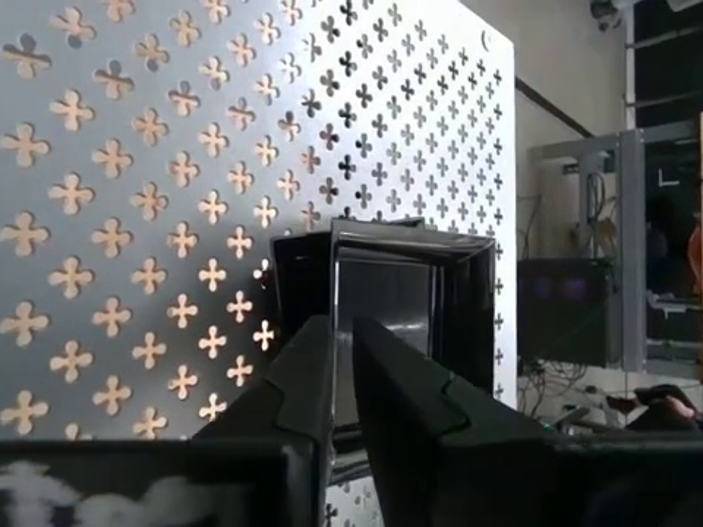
closer to camera (the point at [551, 142] vs the point at [702, 47]) = point at [551, 142]
larger camera distance the point at [139, 267] or the point at [443, 160] = point at [443, 160]
the point at [199, 158] z distance from camera (mm) = 108
measured depth of the point at [207, 37] (mm) = 109
depth to the point at [81, 152] (mm) = 88
